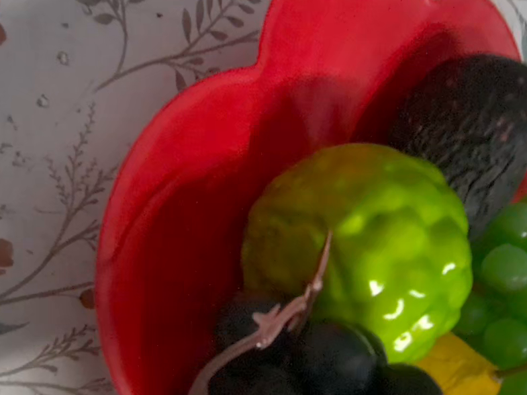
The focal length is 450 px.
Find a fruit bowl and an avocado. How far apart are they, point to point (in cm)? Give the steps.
Fruit bowl: at (358, 31), depth ≈ 15.0 cm
Avocado: at (470, 123), depth ≈ 15.6 cm
Difference in the image plane ≈ 4.9 cm
Depth difference = 15.6 − 15.0 = 0.6 cm
Total distance = √(difference in the image plane² + depth difference²) = √(4.9² + 0.6²) = 4.9 cm
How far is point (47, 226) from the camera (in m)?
0.135
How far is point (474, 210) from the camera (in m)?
0.161
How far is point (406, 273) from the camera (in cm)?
11.9
